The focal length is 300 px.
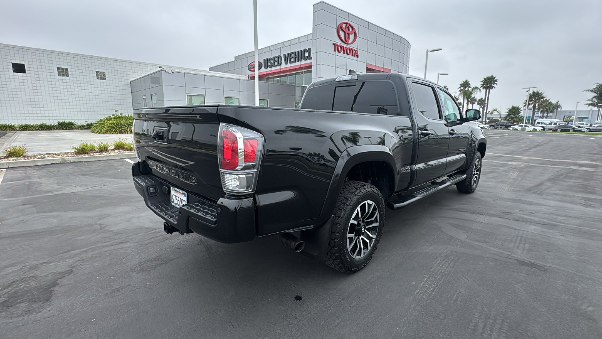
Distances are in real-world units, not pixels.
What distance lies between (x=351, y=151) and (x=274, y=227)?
0.95 meters

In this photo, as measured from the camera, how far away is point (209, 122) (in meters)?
2.09

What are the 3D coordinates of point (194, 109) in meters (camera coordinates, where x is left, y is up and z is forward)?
(0.77, 0.44, 2.16)

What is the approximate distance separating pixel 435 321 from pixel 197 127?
226 centimetres

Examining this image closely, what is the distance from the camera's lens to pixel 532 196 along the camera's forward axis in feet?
19.0

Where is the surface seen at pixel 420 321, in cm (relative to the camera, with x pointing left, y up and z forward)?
(-88, -112, 220)

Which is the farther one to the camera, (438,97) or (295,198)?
(438,97)

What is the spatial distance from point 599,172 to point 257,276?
10.6 m

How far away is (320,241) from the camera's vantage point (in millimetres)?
2520

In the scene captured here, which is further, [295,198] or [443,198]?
[443,198]

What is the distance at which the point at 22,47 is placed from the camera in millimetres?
20969

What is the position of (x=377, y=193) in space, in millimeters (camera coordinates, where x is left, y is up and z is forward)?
(-749, -235, 2932)

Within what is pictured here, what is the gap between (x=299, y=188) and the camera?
227cm

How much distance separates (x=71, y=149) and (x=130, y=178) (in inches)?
218

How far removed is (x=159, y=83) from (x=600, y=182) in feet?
66.9

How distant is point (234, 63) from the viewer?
3269cm

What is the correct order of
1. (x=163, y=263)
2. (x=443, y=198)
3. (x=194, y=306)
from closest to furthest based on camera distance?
(x=194, y=306)
(x=163, y=263)
(x=443, y=198)

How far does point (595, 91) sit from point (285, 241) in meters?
96.3

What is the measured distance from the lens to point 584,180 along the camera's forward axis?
7.30m

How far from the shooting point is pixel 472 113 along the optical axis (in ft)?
16.2

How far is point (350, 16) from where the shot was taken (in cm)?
2061

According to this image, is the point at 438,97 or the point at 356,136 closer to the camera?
the point at 356,136

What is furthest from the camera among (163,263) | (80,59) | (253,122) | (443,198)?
(80,59)
